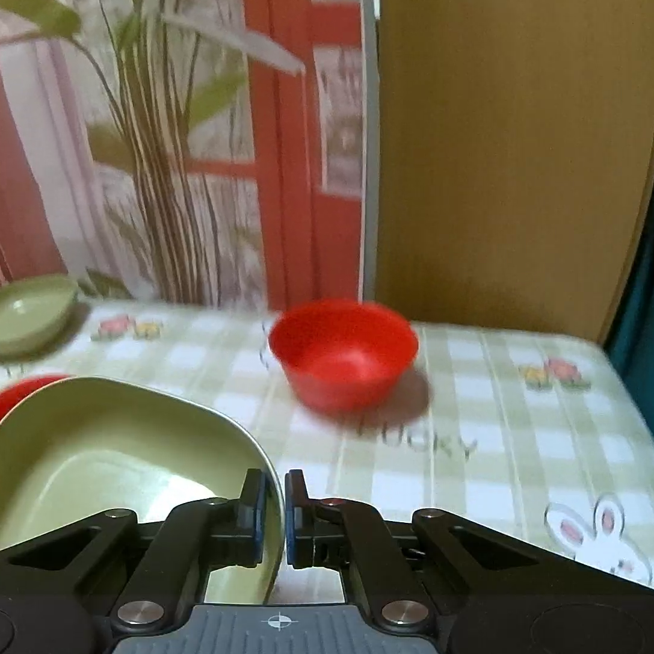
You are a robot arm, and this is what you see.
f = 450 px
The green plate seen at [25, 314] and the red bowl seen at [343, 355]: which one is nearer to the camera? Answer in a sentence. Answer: Of the red bowl seen at [343, 355] and the green plate seen at [25, 314], the one nearer the lens is the red bowl.
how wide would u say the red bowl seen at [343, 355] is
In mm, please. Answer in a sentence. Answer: For the red bowl seen at [343, 355], the width is 111 millimetres.
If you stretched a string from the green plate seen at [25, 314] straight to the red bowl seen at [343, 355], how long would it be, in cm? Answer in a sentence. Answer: The direct distance between the green plate seen at [25, 314] and the red bowl seen at [343, 355] works out to 38.4 centimetres.
